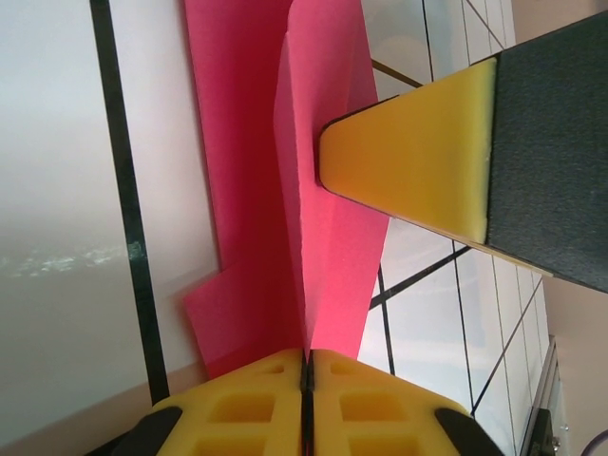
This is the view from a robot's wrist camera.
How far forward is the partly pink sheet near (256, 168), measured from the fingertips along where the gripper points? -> Approximately 0.030 m.
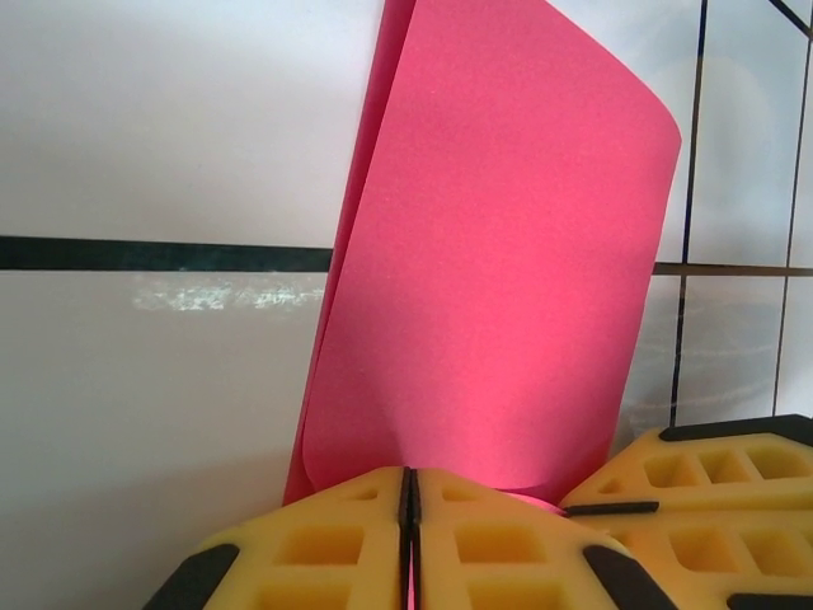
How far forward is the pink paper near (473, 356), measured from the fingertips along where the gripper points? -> Approximately 0.019 m.
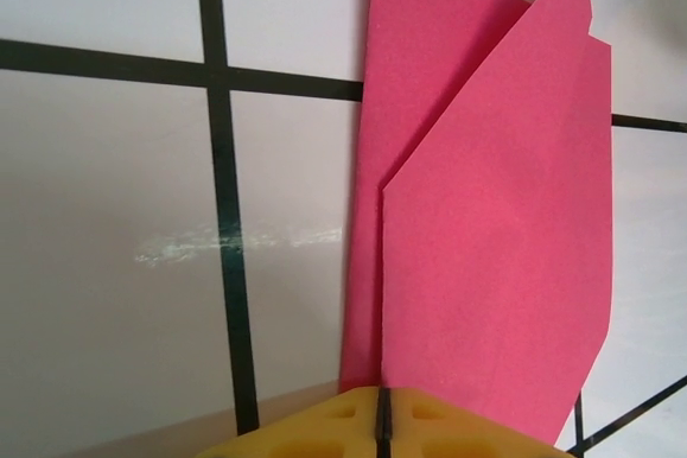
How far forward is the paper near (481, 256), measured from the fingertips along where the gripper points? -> Approximately 0.029 m.
